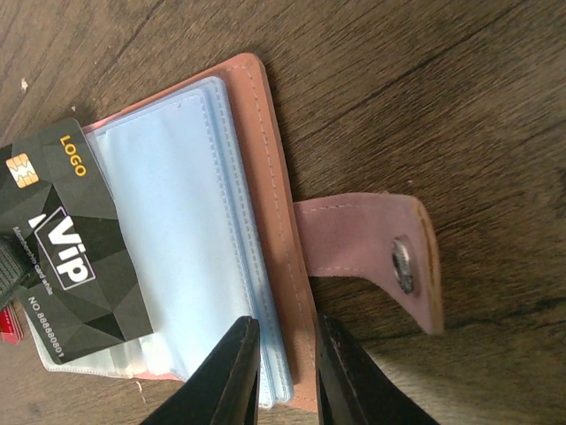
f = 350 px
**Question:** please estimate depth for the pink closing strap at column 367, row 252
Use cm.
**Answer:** roughly 8.8 cm

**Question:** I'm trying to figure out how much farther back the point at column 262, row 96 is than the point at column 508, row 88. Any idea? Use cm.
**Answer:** roughly 2.1 cm

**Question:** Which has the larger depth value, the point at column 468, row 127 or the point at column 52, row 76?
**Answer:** the point at column 52, row 76

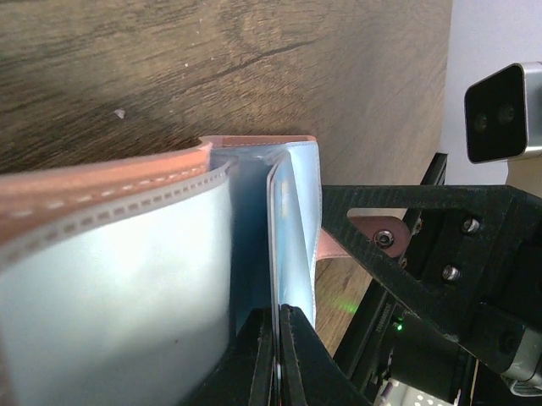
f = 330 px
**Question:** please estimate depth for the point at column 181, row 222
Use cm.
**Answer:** roughly 6.9 cm

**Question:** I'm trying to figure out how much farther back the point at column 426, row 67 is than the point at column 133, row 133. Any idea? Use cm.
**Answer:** roughly 22.9 cm

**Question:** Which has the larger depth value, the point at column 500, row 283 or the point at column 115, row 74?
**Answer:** the point at column 500, row 283

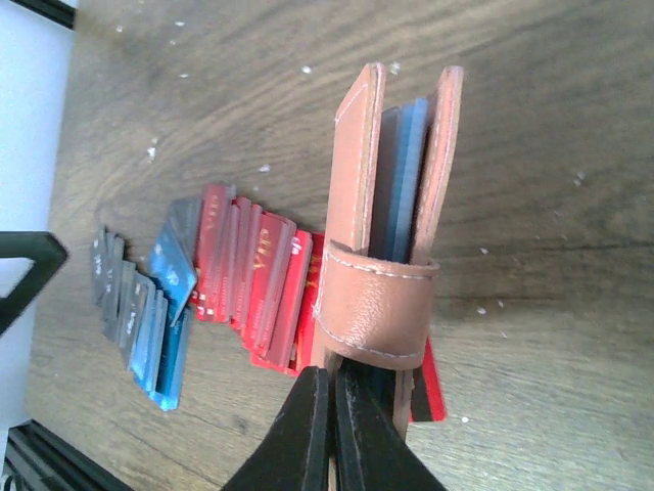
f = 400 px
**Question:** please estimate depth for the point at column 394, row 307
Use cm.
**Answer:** roughly 8.1 cm

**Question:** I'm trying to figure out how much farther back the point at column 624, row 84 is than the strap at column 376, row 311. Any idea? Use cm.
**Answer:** roughly 7.3 cm

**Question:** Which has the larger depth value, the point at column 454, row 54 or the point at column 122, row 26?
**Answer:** the point at column 122, row 26

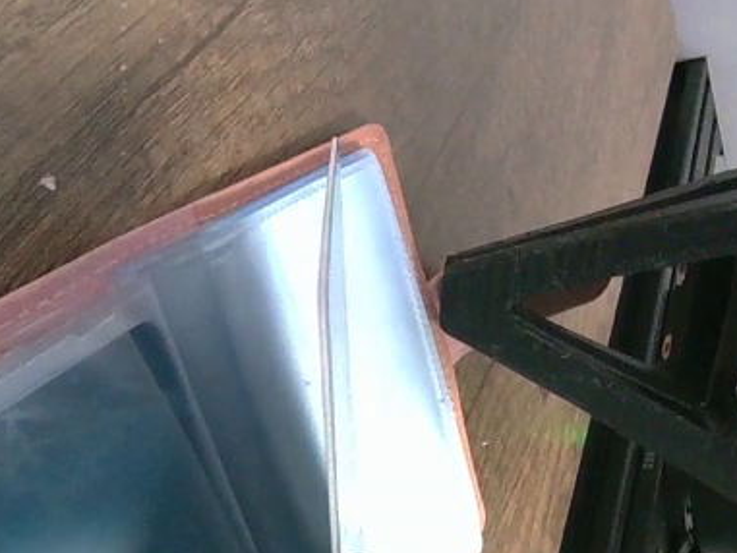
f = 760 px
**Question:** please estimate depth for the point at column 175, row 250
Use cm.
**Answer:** roughly 11.3 cm

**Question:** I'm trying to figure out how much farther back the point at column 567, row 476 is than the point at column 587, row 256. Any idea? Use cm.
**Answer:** roughly 10.4 cm

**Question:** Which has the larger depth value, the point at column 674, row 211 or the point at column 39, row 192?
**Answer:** the point at column 674, row 211

